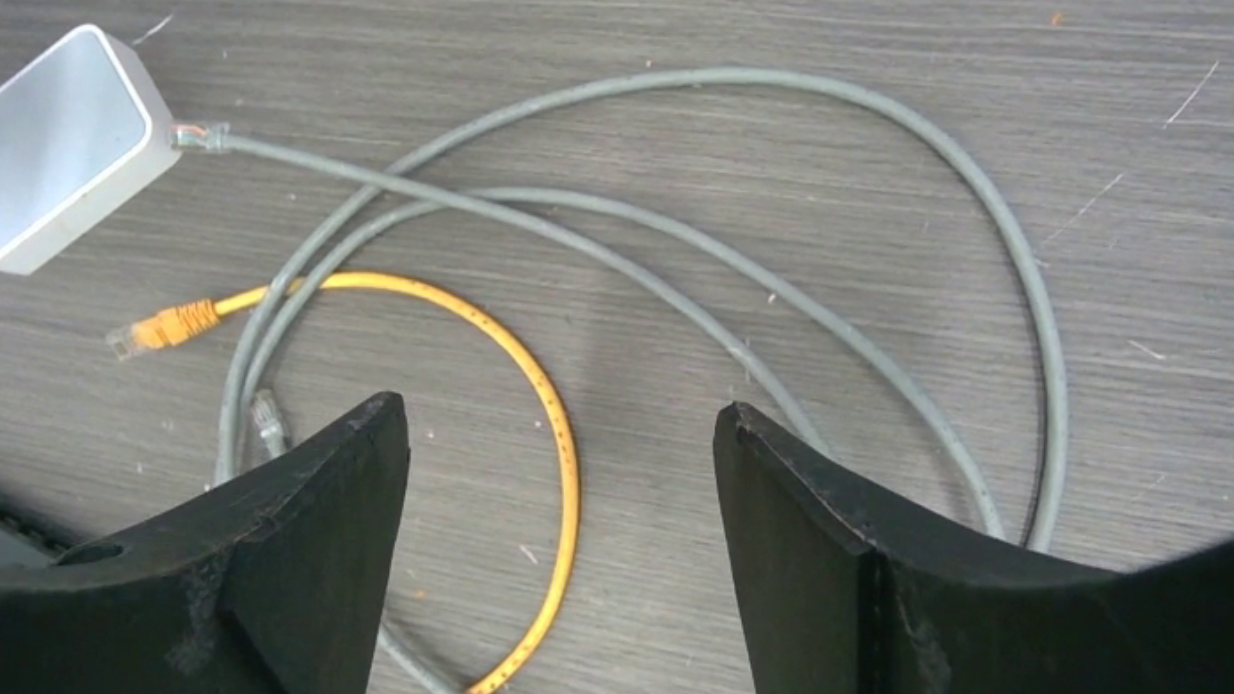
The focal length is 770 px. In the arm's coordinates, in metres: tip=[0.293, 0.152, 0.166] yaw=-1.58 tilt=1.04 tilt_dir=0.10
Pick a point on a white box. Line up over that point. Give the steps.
White box: at (57, 148)
Where the gripper would land: (639, 434)
Error right in the picture ≈ -0.251 m
Error up in the picture ≈ 0.124 m
Picture right, in the arm's axes = (cos(yaw), sin(yaw)) = (cos(-1.58), sin(-1.58)) = (-0.009, -1.000)
Picture up, in the arm's axes = (-sin(yaw), cos(yaw)) = (1.000, -0.009)
Move = error right * picture right + error up * picture up = -0.251 * (-0.009, -1.000) + 0.124 * (1.000, -0.009) = (0.126, 0.250) m
New position = tip + move = (0.293, 0.152) + (0.126, 0.250) = (0.419, 0.402) m
Length of the move = sqrt(0.126^2 + 0.250^2) = 0.280 m
Lined up already (within 0.02 m)? 0.280 >= 0.02, so no
